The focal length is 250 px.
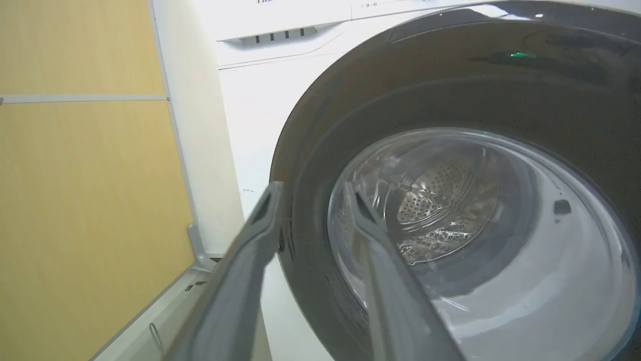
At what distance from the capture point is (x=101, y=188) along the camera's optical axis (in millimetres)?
707

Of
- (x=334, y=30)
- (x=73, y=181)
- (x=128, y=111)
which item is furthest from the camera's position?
(x=128, y=111)

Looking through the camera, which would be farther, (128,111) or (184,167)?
(184,167)

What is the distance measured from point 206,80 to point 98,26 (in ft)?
1.10

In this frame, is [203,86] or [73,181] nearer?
[73,181]

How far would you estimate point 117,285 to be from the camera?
0.75 metres

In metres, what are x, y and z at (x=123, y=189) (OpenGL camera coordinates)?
(-0.619, -0.052, -0.774)

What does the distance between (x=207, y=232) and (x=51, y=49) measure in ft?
2.69

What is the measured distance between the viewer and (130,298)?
2.586 ft

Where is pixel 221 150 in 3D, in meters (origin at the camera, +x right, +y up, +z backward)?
(-0.386, 0.095, -0.997)

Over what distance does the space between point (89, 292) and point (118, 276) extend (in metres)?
0.09

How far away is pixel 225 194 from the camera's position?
105.5cm

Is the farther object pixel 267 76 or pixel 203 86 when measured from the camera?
pixel 203 86

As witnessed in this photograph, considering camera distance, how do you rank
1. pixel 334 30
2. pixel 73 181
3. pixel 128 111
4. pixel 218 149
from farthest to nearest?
1. pixel 218 149
2. pixel 128 111
3. pixel 73 181
4. pixel 334 30

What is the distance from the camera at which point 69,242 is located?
2.042ft

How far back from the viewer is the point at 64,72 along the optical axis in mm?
614

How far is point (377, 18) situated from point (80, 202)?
0.85 meters

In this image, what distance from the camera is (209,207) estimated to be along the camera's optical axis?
1086 millimetres

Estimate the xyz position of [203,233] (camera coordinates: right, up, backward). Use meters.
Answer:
(-0.522, -0.276, -1.131)

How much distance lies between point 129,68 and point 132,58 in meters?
0.04

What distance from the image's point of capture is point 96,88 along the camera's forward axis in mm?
694

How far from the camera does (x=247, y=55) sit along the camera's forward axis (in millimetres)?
365

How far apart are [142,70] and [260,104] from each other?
0.74m
